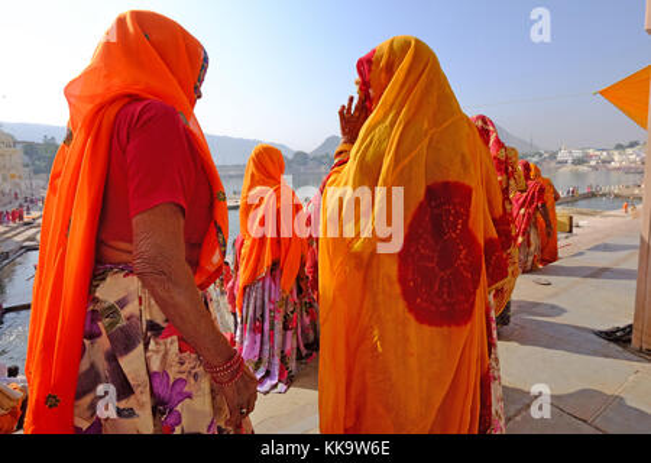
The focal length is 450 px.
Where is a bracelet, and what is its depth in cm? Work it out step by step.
Location: (226, 371)
Endpoints: (210, 375), (243, 365)
Span in pixels = sqrt((243 - 210)^2 + (375 - 365)^2) = 34 px
Physical span ≈ 6.8 cm
Depth = focal length * physical span / span in pixels = 450 * 6.8 / 34 = 90.0 cm
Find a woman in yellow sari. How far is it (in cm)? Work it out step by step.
Location: (417, 282)
Endpoints: (408, 36), (411, 430)
Span in pixels = sqrt((411 - 408)^2 + (430 - 36)^2) = 394 px
Physical span ≈ 103.8 cm
Depth = focal length * physical span / span in pixels = 450 * 103.8 / 394 = 118.6 cm
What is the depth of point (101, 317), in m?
0.838
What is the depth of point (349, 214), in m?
1.195
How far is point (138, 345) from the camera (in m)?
0.838
